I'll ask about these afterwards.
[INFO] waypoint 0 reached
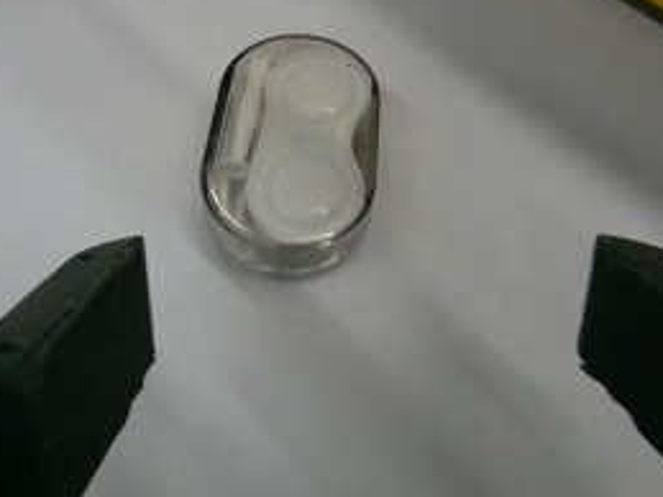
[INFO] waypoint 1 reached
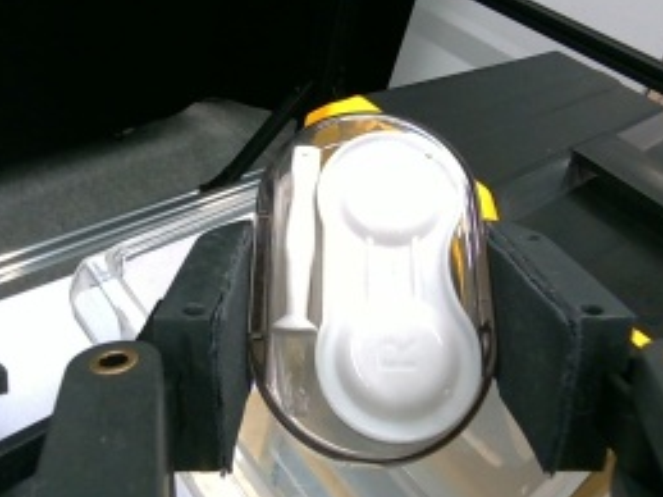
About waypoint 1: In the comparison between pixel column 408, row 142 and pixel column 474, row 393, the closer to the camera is pixel column 474, row 393.
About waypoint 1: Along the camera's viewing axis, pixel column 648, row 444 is 7 centimeters out.
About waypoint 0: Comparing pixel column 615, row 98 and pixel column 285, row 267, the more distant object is pixel column 615, row 98.
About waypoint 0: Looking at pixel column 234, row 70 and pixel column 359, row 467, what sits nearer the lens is pixel column 359, row 467.
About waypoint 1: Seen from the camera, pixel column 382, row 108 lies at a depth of 19 centimeters.
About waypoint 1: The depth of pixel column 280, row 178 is 12 centimeters.
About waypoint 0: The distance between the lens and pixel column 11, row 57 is 15 centimeters.
